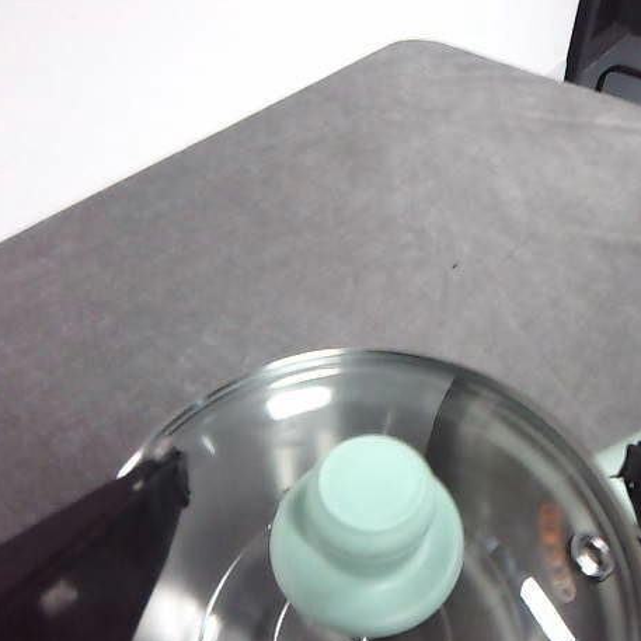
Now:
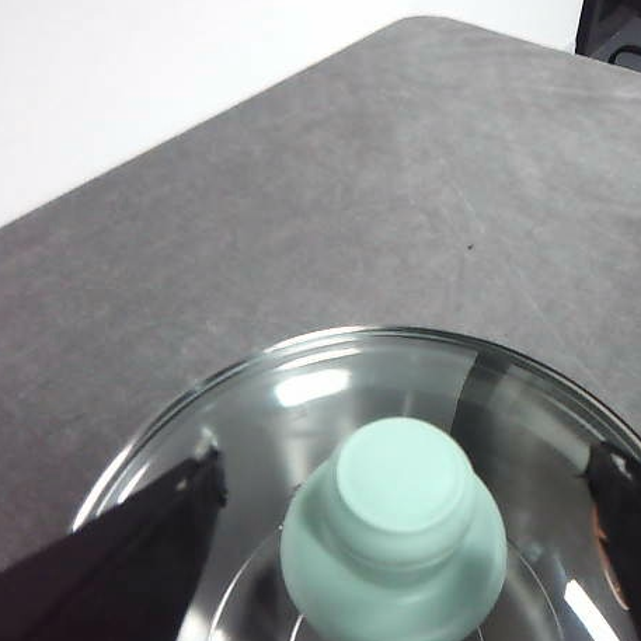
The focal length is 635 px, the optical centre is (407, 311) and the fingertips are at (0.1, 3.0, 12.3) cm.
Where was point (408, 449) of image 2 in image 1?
[379, 463]
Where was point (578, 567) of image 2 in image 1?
[525, 562]
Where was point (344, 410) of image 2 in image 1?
[330, 422]
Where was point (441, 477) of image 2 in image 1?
[406, 487]
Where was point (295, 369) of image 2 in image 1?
[285, 387]
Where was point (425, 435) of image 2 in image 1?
[394, 452]
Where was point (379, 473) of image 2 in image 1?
[354, 482]
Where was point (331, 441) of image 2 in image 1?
[316, 451]
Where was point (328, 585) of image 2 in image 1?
[310, 574]
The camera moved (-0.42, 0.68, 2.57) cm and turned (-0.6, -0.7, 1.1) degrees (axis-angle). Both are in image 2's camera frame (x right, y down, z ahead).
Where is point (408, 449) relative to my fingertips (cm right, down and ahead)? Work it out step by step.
In image 1: (379, 463)
Lens distortion: small
Corrected for the turn = (379, 463) rotated by (0.6, 0.7, -1.1) degrees = (390, 456)
Disparity in x = 390 - 408 = -18 px
Pixels from centre = 390 - 407 = -17 px
Depth = (focal length · move right - pixels from centre · move ahead) / disparity = (635 · (-0.42) - (-17) · 2.57) / (-18) = (-266.7 - (-43.69)) / (-18) = -223.01 / (-18) = 12.4 cm
Right of the camera = (x - centre x) · depth / focal length = (408 - 407) · 12.4 / 635 = 0.0 cm
Down from the camera = (y - centre y) · depth / focal length = (449 - 311) · 12.4 / 635 = 2.7 cm
From the fingertips = (right, down, depth) - fingertips = (0.0, 2.7, 12.4) - (0.1, 3.0, 12.3) = (-0.1, -0.3, 0.1) cm
Between the fingers? yes
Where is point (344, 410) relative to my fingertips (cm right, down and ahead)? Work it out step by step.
In image 1: (330, 422)
Lens distortion: small
Corrected for the turn = (330, 422) rotated by (0.6, 0.7, -1.1) degrees = (340, 416)
Disparity in y = 416 - 410 = 6 px, too small to triangulate
Estimated depth ≈ 19.9 cm
Right of the camera = (x - centre x) · depth / focal length = (344 - 407) · 19.9 / 635 = -2.0 cm
Down from the camera = (y - centre y) · depth / focal length = (410 - 311) · 19.9 / 635 = 3.1 cm
From the fingertips = (right, down, depth) - fingertips = (-2.0, 3.1, 19.9) - (0.1, 3.0, 12.3) = (-2.1, 0.1, 7.6) cm
Between the fingers? no
